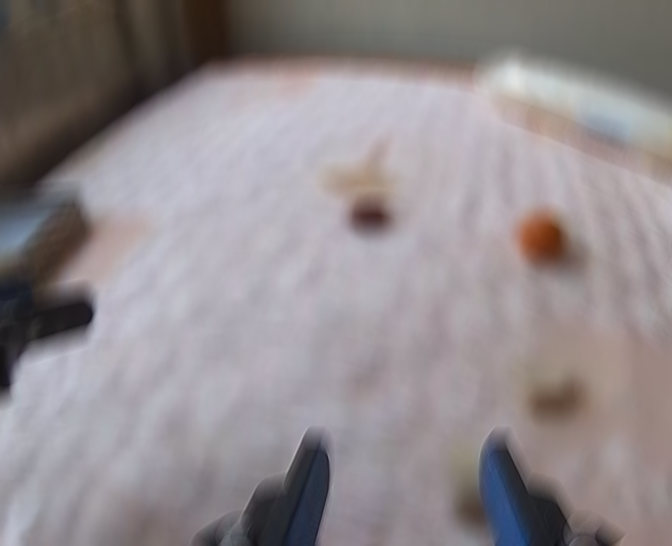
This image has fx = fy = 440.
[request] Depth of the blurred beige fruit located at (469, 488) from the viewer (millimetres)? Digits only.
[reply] 162
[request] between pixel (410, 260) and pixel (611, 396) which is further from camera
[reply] pixel (410, 260)
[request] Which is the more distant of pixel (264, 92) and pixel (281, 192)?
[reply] pixel (264, 92)
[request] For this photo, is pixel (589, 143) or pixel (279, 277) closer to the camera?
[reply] pixel (279, 277)
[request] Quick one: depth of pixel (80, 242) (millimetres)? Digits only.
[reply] 341
